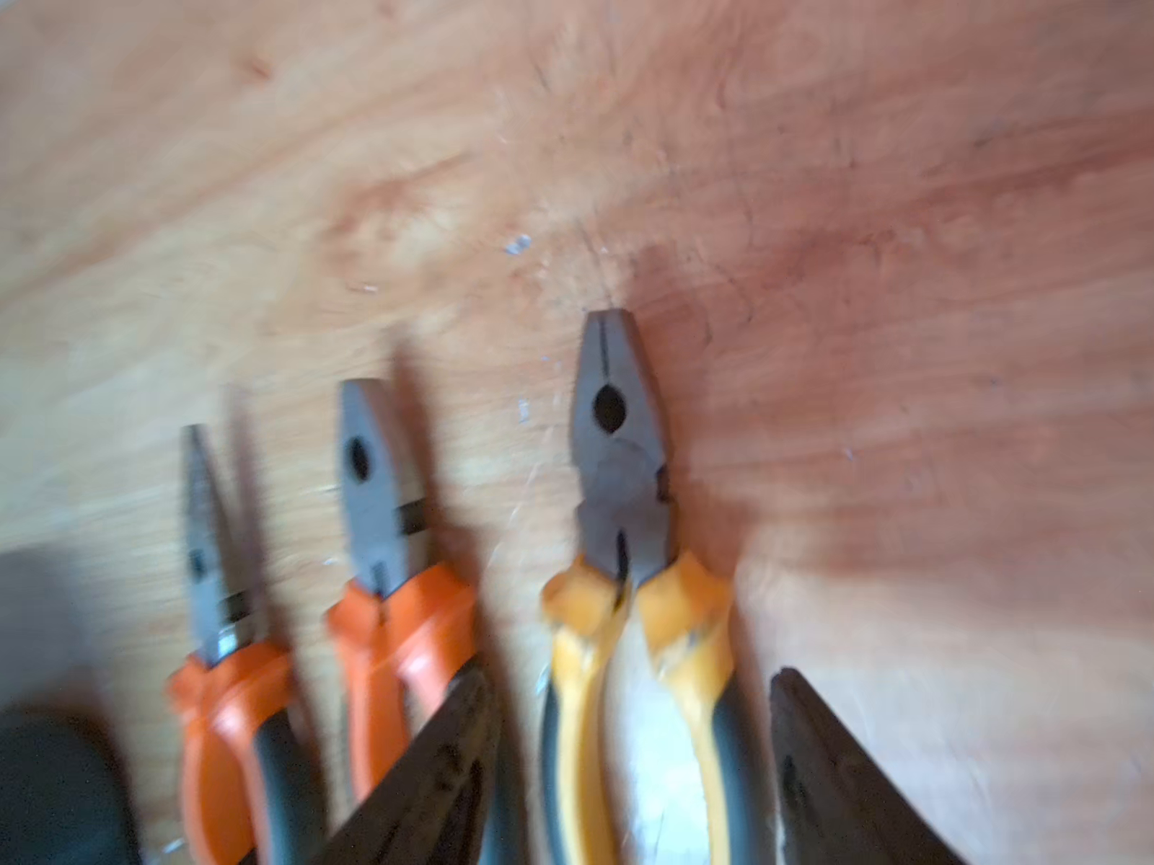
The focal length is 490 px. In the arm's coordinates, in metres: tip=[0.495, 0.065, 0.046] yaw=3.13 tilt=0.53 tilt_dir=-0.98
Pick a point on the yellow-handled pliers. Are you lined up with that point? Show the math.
Yellow-handled pliers: at (627, 563)
Where the gripper would land: (655, 662)
Error right in the image ~ -0.008 m
Error up in the image ~ 0.019 m
Image right, in the arm's axes = (cos(yaw), sin(yaw)) = (cos(3.13), sin(3.13)) = (-1.000, 0.012)
Image up, in the arm's axes = (-sin(yaw), cos(yaw)) = (-0.012, -1.000)
Move = error right * image right + error up * image up = -0.008 * (-1.000, 0.012) + 0.019 * (-0.012, -1.000) = (0.008, -0.019) m
Goal = tip + move = (0.495, 0.065) + (0.008, -0.019) = (0.503, 0.046) m
Length of the move = sqrt(0.008**2 + (-0.019)**2) = 0.021 m
Lined up (within 0.02 m)? 0.021 >= 0.02, so no
